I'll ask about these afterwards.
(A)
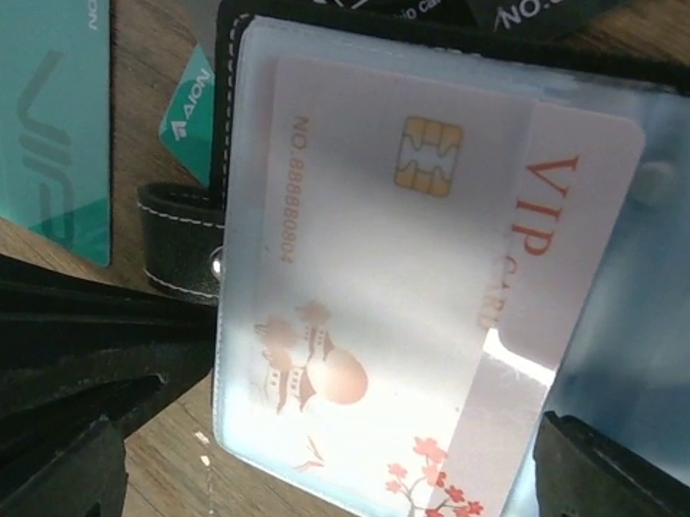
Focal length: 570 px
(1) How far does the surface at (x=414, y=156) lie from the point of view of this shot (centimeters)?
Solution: 8.6 cm or so.
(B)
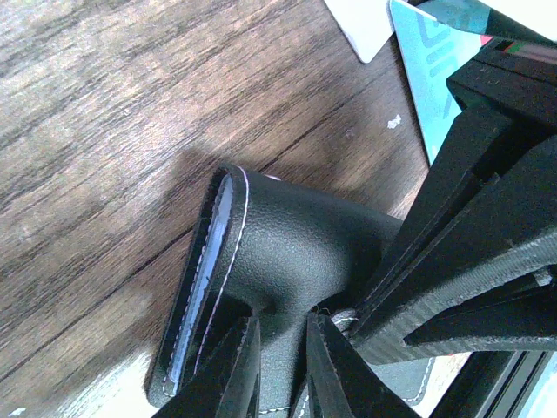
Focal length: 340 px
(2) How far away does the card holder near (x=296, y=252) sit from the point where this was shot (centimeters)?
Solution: The depth is 9.7 cm.
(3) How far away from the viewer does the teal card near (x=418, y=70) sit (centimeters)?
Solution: I'd say 14.0 cm.
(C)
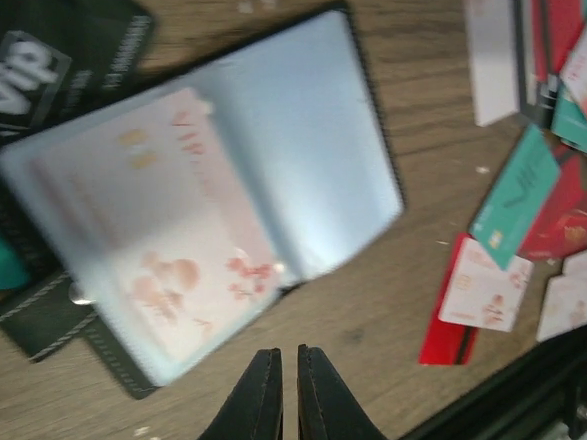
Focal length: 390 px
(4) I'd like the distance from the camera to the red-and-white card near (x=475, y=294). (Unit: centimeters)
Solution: Close to 25.7 cm.
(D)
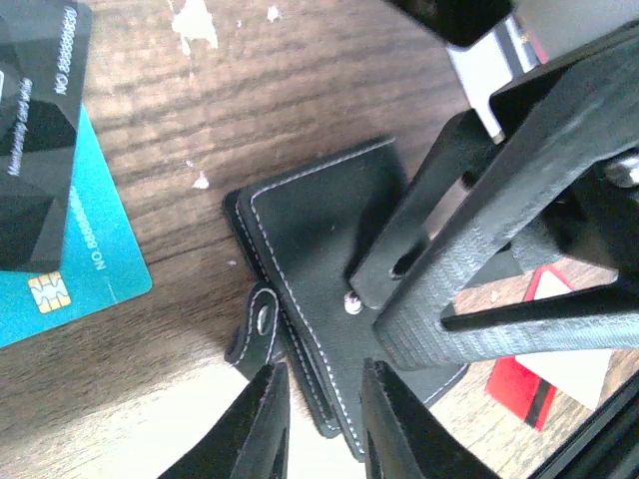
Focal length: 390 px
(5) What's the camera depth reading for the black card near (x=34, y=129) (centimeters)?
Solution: Roughly 11.6 cm.
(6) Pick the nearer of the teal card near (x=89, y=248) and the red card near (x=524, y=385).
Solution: Going with the teal card.
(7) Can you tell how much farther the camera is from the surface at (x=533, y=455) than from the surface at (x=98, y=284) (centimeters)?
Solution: It's 9.3 cm farther away.
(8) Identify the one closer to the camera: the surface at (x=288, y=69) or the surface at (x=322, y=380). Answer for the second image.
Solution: I'd say the surface at (x=322, y=380).
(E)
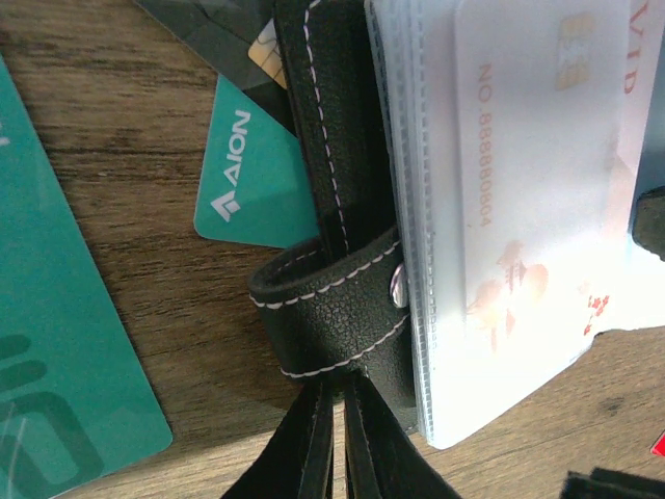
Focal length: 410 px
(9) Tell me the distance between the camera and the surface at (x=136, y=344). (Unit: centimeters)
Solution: The camera is 7.4 cm from the surface at (x=136, y=344).
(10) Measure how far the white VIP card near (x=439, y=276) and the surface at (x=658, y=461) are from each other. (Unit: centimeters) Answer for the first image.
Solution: roughly 4.3 cm
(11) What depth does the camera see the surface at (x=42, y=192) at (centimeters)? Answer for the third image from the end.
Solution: Maybe 11.2 cm.
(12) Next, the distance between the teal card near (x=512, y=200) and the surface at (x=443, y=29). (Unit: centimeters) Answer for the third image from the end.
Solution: Approximately 12.1 cm.
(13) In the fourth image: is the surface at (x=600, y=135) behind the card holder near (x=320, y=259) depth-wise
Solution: nope
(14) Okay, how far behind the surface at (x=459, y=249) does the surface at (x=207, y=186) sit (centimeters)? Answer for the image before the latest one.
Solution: Roughly 5.3 cm farther from the camera.
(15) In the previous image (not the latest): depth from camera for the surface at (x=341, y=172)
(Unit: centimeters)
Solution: Looks like 14.1 cm.
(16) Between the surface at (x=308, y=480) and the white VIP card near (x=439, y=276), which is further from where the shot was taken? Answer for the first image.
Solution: The surface at (x=308, y=480) lies farther out.
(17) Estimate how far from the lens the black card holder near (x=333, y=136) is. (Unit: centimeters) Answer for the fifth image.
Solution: About 6.6 cm.
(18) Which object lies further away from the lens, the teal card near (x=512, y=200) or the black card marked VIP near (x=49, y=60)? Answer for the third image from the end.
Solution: That's the teal card.
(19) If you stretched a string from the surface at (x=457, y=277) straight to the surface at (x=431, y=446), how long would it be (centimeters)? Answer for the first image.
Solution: It's about 3.6 cm.
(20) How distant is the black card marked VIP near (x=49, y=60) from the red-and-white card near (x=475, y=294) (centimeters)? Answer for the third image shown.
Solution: Around 25.8 cm, point to point.
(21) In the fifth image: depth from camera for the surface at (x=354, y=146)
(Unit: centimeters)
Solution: Around 6.8 cm.
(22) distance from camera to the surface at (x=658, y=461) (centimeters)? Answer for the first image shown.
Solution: 8.8 cm.
